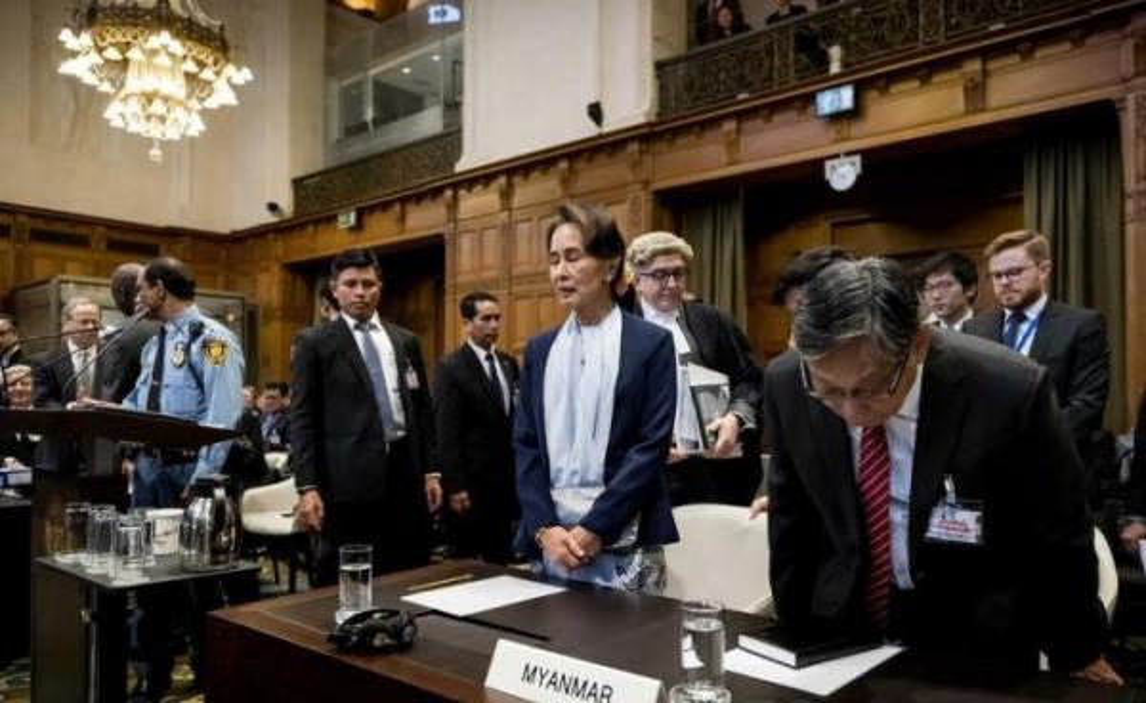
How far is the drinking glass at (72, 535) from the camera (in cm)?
217.4
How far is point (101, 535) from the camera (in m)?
2.06
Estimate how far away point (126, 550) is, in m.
2.02
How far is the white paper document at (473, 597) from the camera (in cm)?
151.3
